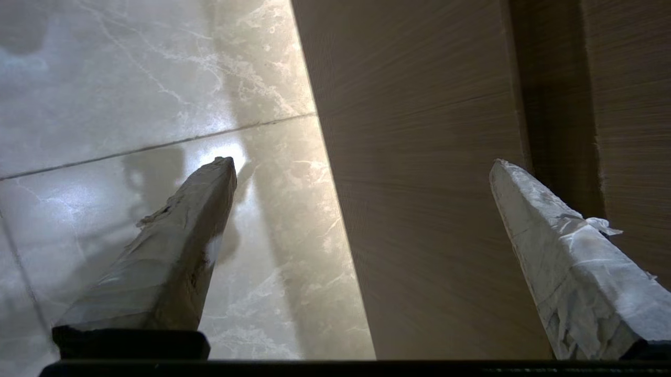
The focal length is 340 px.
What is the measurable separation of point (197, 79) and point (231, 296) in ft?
1.117

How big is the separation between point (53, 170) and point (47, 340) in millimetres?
231

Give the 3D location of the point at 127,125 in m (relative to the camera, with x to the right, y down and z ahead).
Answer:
(-0.295, -0.092, 0.483)

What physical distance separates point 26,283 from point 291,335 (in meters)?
0.378

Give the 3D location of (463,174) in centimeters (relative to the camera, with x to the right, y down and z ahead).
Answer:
(7.3, -0.9, 19.5)

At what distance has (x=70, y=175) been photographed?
46.2cm

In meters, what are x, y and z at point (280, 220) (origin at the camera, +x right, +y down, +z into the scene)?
(-0.092, 0.050, 0.565)

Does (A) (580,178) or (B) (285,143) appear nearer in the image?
(A) (580,178)

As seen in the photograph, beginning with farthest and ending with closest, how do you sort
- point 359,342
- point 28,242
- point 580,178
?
point 359,342 → point 28,242 → point 580,178

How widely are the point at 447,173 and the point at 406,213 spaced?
6.3 cm

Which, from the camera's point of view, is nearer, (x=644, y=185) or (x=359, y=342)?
(x=644, y=185)

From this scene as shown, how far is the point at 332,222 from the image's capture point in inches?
23.48

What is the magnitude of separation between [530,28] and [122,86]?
0.514 m

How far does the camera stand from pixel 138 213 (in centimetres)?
49.3

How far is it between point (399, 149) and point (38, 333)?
1.767ft

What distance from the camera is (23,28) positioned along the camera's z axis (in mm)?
439

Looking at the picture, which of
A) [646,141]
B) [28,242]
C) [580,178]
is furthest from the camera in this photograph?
[28,242]

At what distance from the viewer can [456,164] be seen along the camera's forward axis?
200 millimetres

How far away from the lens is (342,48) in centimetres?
29.4

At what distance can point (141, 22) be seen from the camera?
483 mm

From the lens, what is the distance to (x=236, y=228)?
543 mm

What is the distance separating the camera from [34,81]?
0.444m

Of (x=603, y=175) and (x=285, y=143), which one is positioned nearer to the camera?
(x=603, y=175)
